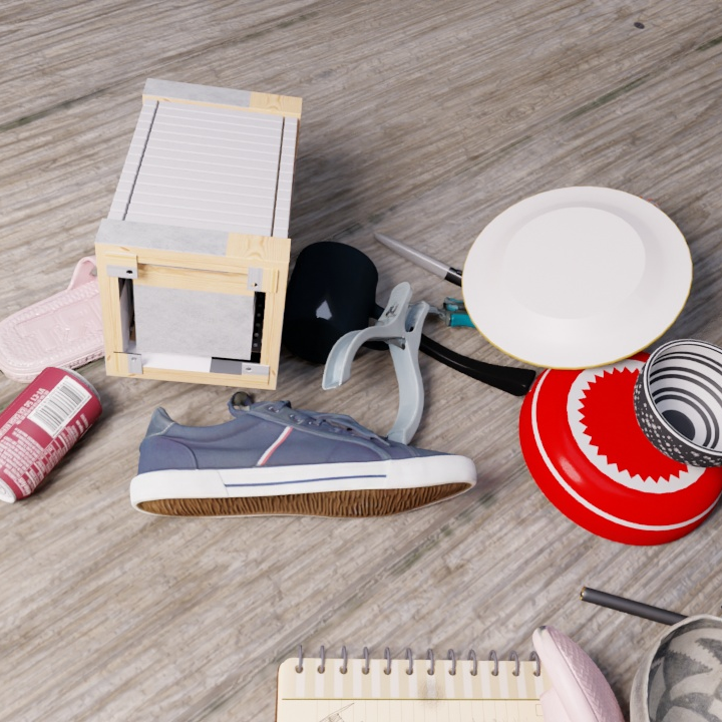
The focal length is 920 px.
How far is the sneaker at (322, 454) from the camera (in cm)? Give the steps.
Opposite edges: (137, 463), (475, 467)
True size across the view ≈ 29.6 cm
Size in pixels = √((475 - 137)² + (467 - 463)²) = 338 px
Distance from the camera = focal length × true size / size in pixels = 920 × 29.6 / 338 = 80.6 cm
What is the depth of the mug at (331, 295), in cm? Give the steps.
Opposite edges: (322, 241), (322, 364)
True size across the view ≈ 12.2 cm
Size in pixels = 364 - 241 = 123 px
Distance from the camera = focal length × true size / size in pixels = 920 × 12.2 / 123 = 91.3 cm
